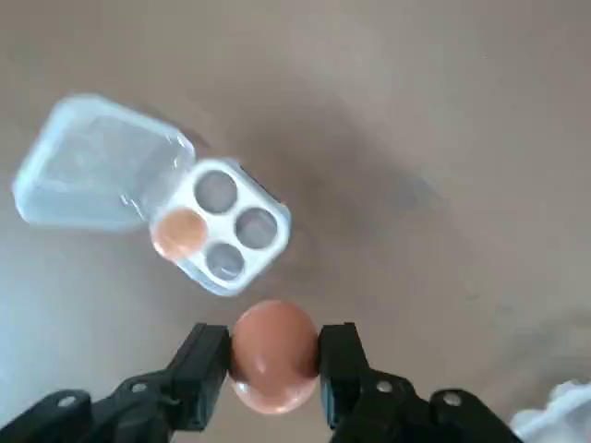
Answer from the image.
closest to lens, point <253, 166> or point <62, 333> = Point <253, 166>.
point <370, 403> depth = 9 cm.
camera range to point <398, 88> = 29 cm.
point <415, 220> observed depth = 32 cm.
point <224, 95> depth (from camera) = 31 cm.
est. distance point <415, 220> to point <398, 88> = 12 cm.
